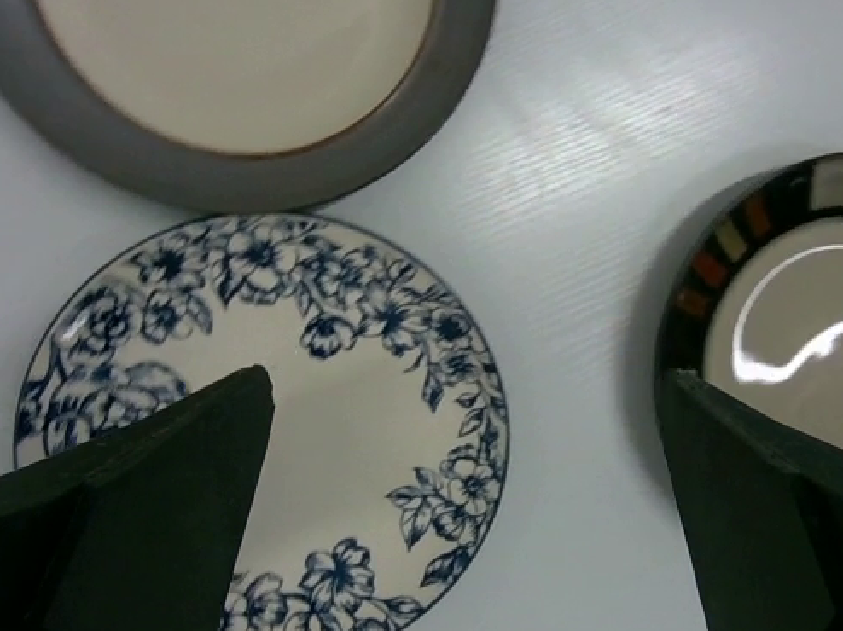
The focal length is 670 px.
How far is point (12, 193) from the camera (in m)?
0.292
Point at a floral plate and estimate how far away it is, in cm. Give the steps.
Location: (381, 480)
Edges: (118, 257), (441, 594)
Apparent span = √((441 − 118)² + (594 − 257)²) = 467 px
True span ≈ 21.6 cm
Distance from the camera = focal length × true span / apparent span = 670 × 21.6 / 467 = 31.0 cm
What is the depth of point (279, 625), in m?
0.321
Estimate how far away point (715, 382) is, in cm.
35.2
